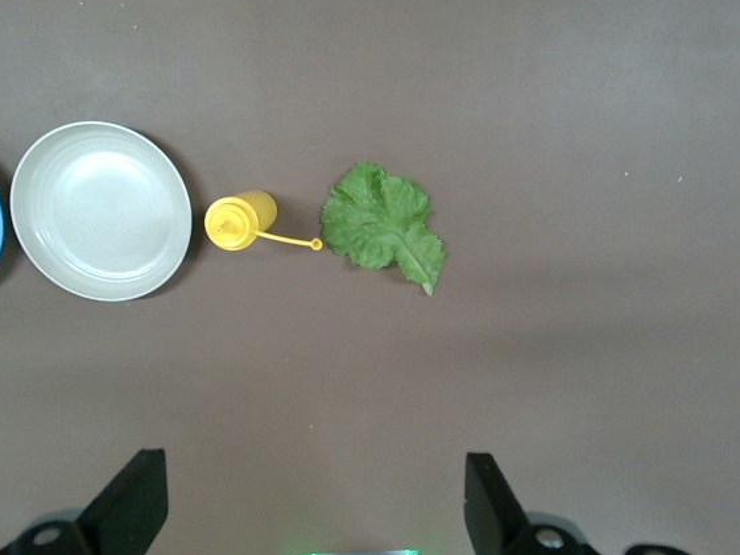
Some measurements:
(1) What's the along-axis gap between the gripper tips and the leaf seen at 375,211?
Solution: Close to 0.427 m.
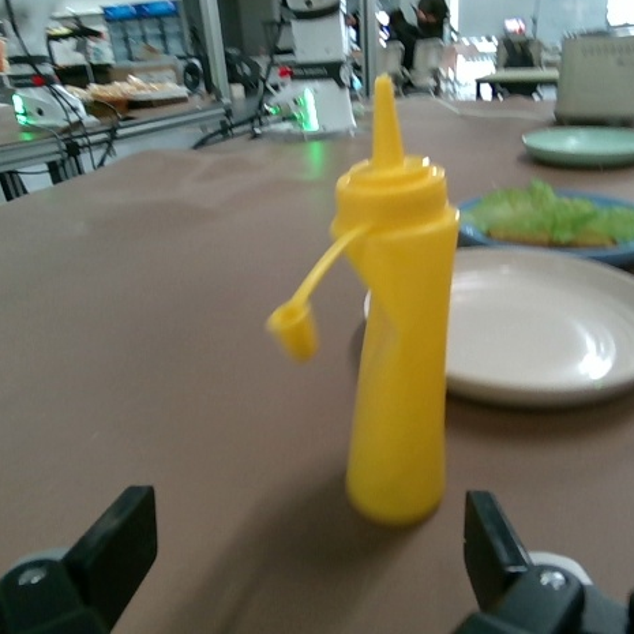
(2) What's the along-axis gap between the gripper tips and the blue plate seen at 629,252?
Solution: Close to 0.275 m.
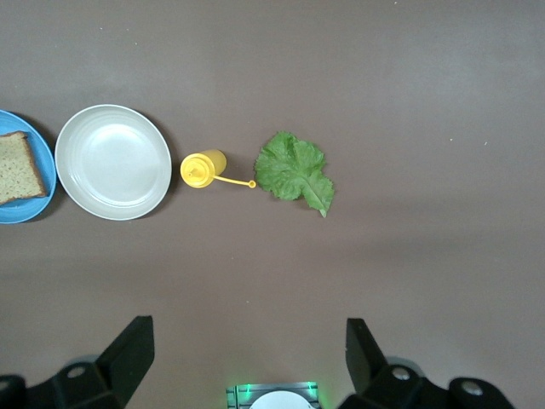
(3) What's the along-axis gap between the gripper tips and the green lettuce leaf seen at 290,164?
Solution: Close to 0.429 m.
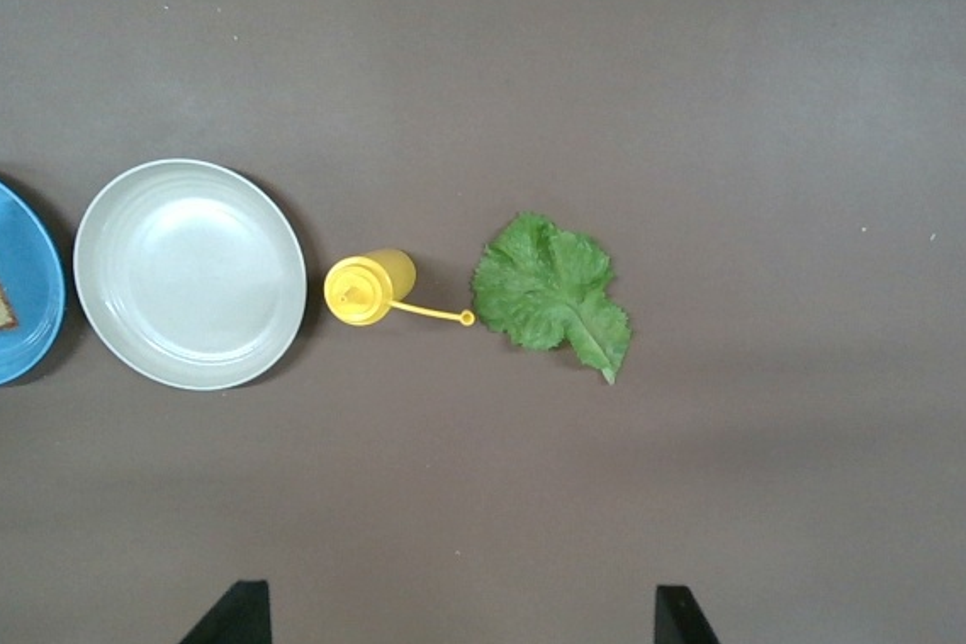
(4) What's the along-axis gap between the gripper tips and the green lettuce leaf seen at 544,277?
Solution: Close to 0.429 m.
